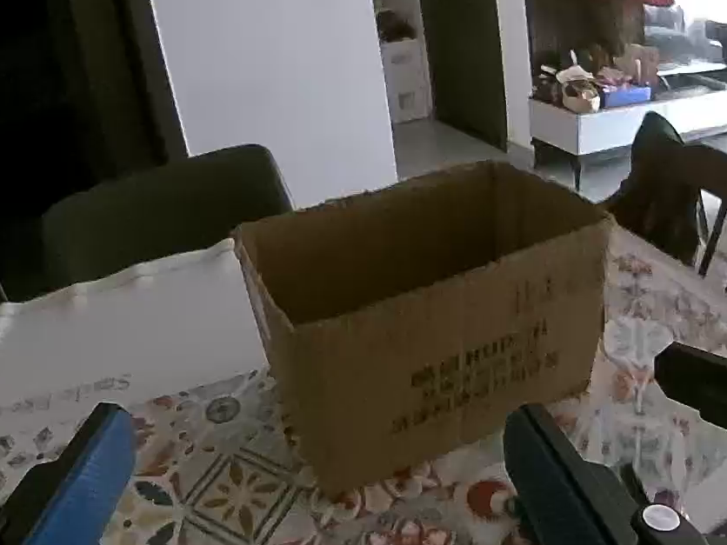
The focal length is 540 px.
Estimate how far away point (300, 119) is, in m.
1.480
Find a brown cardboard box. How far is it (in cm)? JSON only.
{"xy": [419, 308], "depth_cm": 28.7}
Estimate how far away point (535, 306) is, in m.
0.319
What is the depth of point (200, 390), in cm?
47.7
